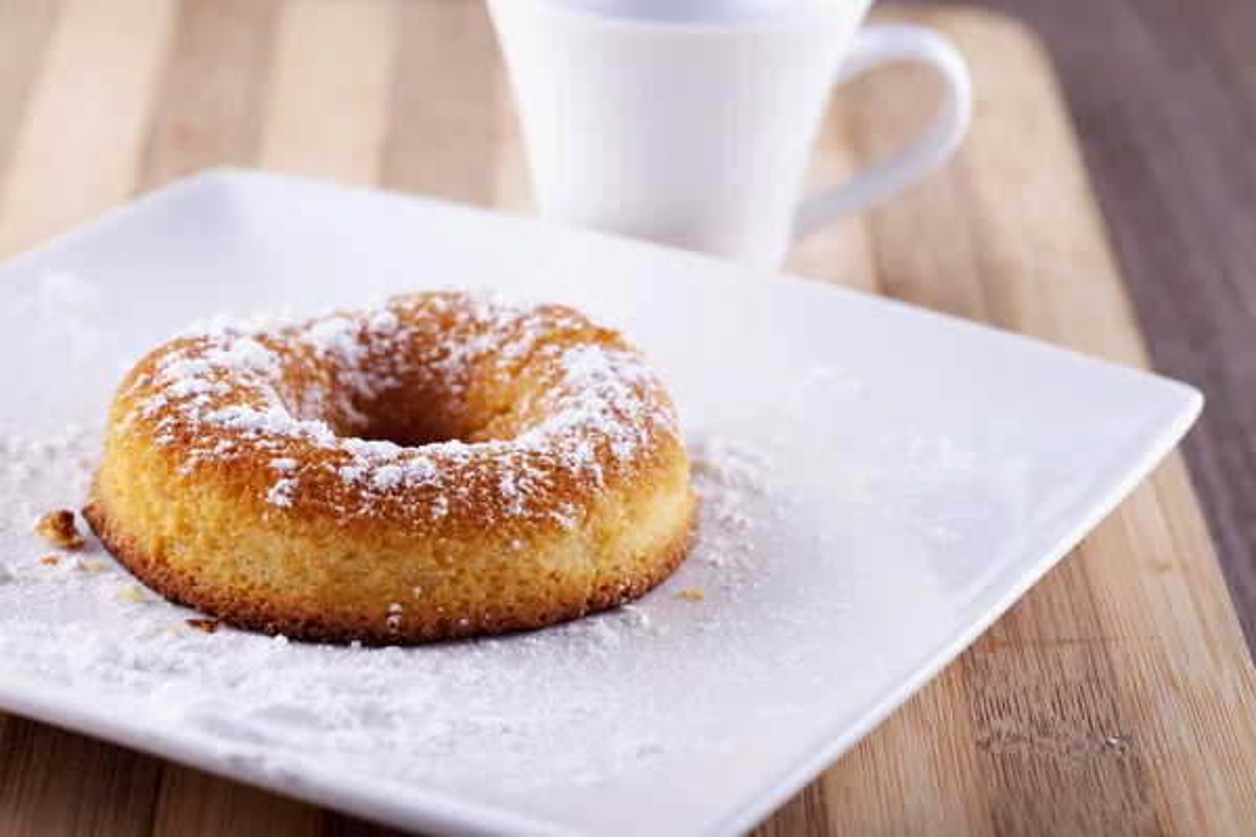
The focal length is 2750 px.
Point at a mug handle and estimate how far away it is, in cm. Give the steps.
Location: (915, 153)
Edges: (798, 241), (943, 36)
Apparent size = sqrt((943 - 798)**2 + (241 - 36)**2) = 251 px
Actual size ~ 4.6 cm
Distance from the camera = focal length * actual size / apparent size = 2750 * 4.6 / 251 = 50.4 cm
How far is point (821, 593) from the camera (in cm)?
37.9
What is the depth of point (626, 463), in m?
0.381
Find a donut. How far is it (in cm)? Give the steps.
Location: (398, 471)
Edges: (93, 480), (687, 467)
Apparent size = sqrt((687 - 93)**2 + (480 - 467)**2) = 594 px
Actual size ~ 8.1 cm
Distance from the camera = focal length * actual size / apparent size = 2750 * 8.1 / 594 = 37.5 cm
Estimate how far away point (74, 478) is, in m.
0.400
